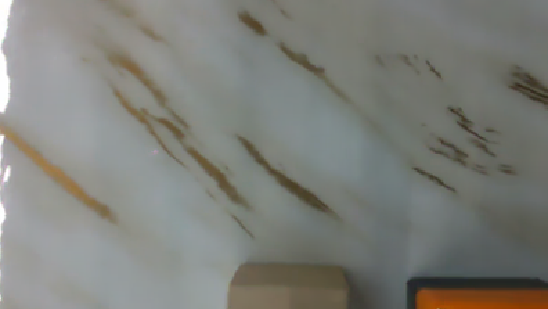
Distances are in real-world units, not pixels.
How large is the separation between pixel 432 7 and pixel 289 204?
13.9cm

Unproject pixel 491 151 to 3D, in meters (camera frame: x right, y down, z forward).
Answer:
(0.125, -0.002, 0.351)

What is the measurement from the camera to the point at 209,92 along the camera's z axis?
0.36 metres

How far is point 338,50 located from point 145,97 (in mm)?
113

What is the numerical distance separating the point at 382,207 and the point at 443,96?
7.2 centimetres

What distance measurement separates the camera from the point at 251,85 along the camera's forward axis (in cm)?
35.8

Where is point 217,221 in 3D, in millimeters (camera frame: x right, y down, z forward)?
(-32, 38, 360)

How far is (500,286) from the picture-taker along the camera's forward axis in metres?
0.33

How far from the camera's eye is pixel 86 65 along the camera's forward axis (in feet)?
1.19

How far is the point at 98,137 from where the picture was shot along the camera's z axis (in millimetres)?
363

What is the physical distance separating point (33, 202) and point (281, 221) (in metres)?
0.14

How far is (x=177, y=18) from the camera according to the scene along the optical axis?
1.182 ft

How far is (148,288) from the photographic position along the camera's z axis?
1.189 feet

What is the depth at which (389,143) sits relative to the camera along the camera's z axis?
1.163 ft

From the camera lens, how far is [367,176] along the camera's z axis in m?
0.35

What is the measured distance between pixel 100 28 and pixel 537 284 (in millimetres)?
281

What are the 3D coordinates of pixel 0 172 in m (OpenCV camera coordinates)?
(-0.154, 0.010, 0.366)

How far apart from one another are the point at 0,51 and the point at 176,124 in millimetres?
106
